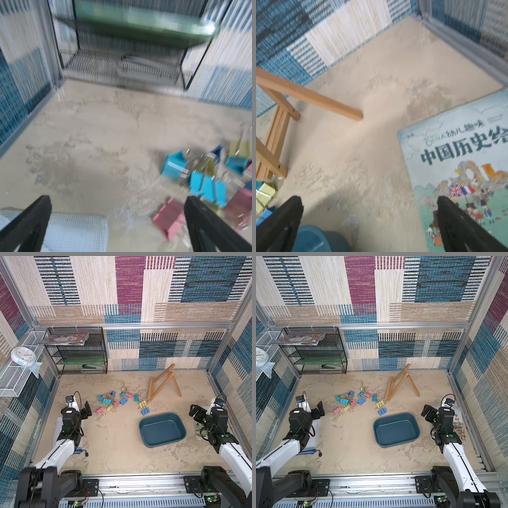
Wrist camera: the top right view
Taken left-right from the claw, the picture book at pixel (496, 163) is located 164 mm right.
